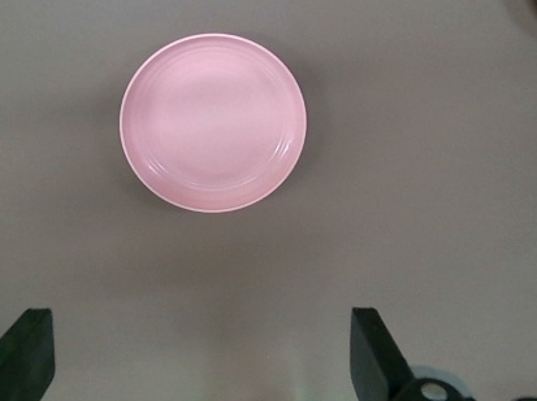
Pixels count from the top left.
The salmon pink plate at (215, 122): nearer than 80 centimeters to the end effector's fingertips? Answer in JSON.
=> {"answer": true}
